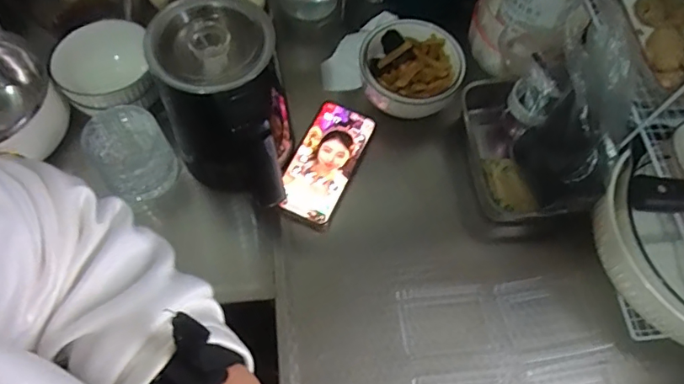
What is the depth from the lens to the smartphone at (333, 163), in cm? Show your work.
Edges: (350, 109), (295, 218)
True size across the view ≈ 14.9 cm
Size in the image = √((350 − 295)² + (218 − 109)²) = 122 px
Focal length ≈ 500 px
Distance = focal length × true size / size in the image = 500 × 14.9 / 122 = 61.1 cm
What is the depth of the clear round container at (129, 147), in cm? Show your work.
Edges: (104, 110), (156, 198)
True size across the view ≈ 11.5 cm
Size in the image = √((156 − 104)² + (198 − 110)²) = 102 px
Distance = focal length × true size / size in the image = 500 × 11.5 / 102 = 56.4 cm
